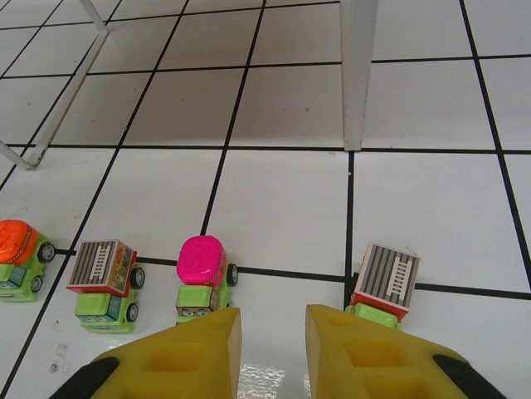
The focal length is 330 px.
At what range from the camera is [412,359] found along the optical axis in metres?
0.061

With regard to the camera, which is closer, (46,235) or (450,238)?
(450,238)

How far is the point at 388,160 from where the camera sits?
23.6 cm

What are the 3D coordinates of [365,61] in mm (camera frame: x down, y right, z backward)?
(-76, 54, -176)

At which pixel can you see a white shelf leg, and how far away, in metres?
(358, 75), 0.184 metres

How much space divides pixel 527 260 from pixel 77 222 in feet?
1.004

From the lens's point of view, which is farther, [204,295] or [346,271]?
[346,271]

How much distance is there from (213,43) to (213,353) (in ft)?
1.135

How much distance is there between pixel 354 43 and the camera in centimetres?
16.7

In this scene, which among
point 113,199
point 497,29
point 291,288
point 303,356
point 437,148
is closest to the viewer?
point 303,356

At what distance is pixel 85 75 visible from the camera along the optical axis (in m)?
0.353

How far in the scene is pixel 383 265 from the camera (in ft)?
0.533

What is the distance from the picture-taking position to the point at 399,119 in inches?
9.96

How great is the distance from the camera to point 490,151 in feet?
0.742

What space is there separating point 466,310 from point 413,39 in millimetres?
241

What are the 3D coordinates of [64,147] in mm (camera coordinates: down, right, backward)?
(-52, -187, -302)

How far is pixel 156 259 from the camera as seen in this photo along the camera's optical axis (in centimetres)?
22.7

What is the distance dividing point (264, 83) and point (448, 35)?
17.1 cm
